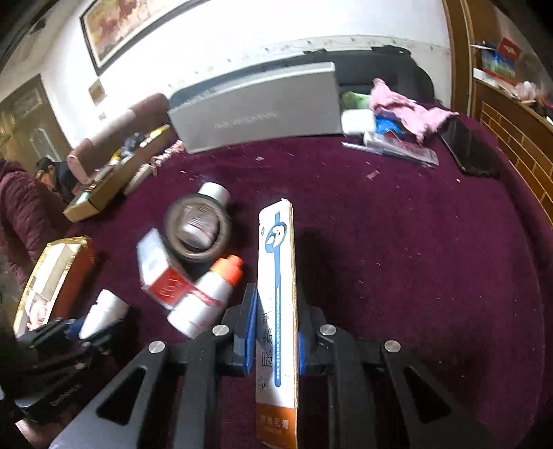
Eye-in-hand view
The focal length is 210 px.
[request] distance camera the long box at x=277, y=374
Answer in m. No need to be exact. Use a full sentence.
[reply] From the lens, the long box at x=277, y=374 is about 0.08 m away.
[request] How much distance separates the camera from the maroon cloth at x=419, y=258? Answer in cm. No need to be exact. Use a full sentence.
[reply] From the lens, the maroon cloth at x=419, y=258 is about 14 cm away.
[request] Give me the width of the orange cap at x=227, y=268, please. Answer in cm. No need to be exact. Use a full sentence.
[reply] The true width of the orange cap at x=227, y=268 is 2 cm.
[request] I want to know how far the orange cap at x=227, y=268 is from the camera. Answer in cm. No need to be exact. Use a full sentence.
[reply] The camera sees the orange cap at x=227, y=268 at a depth of 15 cm.
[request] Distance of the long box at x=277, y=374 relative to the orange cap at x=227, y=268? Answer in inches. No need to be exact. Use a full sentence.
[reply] The real-world distance between the orange cap at x=227, y=268 and the long box at x=277, y=374 is approximately 4 in.
